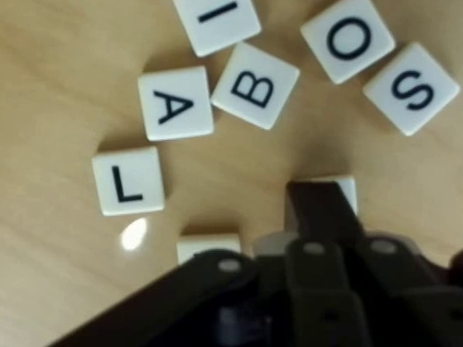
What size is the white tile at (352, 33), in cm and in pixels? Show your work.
Real size ≈ 1.9 cm
Endpoints: (317, 57), (379, 16)
Apparent size = sqrt((379 - 317)^2 + (57 - 16)^2) = 74 px
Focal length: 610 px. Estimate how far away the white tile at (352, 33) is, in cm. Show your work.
Depth = focal length * real size / apparent size = 610 * 1.9 / 74 = 15.7 cm
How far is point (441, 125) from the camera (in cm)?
16.9
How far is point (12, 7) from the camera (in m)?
0.164
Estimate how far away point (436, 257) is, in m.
0.180
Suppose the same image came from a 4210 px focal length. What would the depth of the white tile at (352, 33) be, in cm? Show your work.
Depth = focal length * real size / apparent size = 4210 * 1.9 / 74 = 108.1 cm
